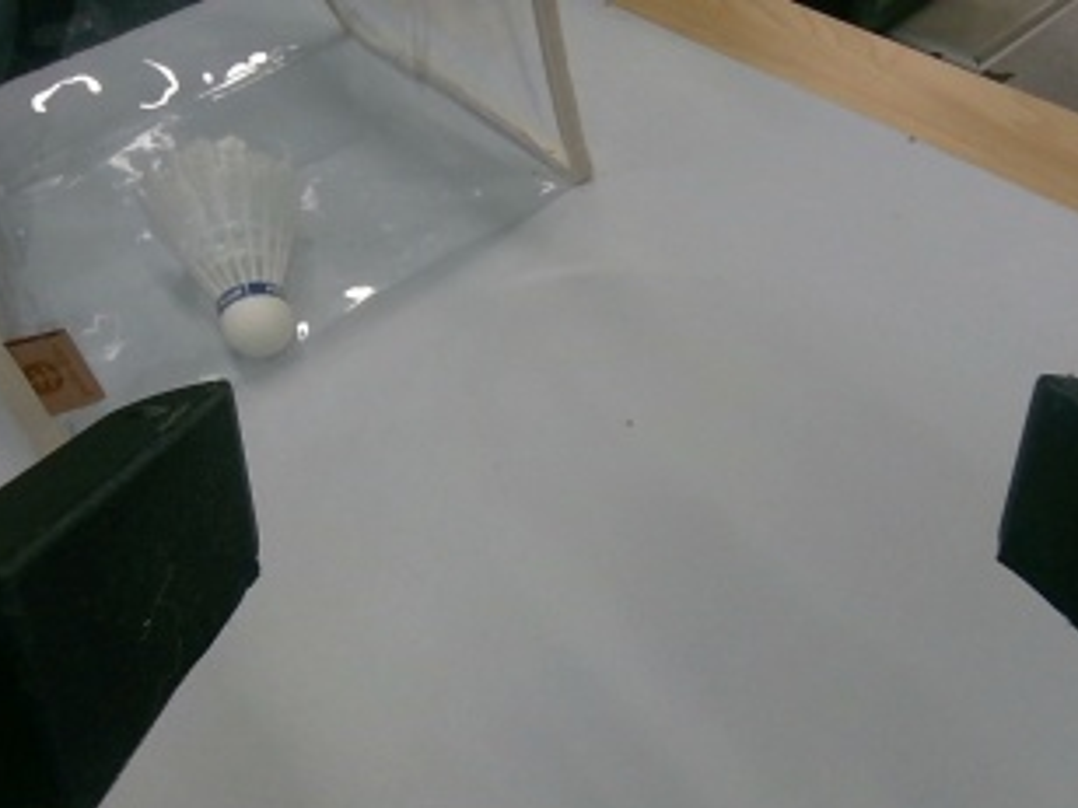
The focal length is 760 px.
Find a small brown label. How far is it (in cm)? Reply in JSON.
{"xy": [47, 355], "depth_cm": 24.1}
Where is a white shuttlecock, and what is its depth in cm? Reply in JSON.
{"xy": [222, 194], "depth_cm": 29.9}
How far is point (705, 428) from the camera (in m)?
0.266
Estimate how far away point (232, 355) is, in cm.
30.2
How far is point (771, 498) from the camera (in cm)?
24.8
